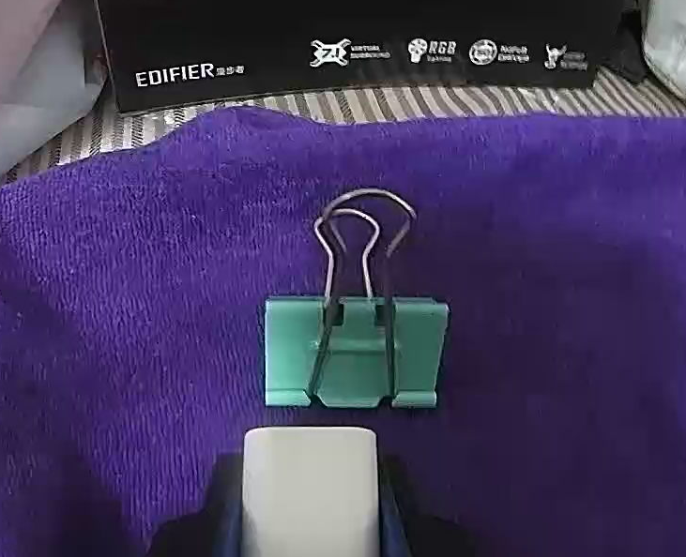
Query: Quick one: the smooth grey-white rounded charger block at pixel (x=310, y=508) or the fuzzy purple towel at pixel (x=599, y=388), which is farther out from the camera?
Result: The fuzzy purple towel is further away.
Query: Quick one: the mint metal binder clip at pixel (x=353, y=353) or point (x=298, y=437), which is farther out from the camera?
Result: The mint metal binder clip at pixel (x=353, y=353) is further away.
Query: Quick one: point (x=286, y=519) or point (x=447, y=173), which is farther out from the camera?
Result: Point (x=447, y=173) is further away.
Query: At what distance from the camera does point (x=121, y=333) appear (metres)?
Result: Depth: 0.13 m.
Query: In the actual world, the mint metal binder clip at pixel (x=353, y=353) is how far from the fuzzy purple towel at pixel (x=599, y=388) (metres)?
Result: ~0.07 m
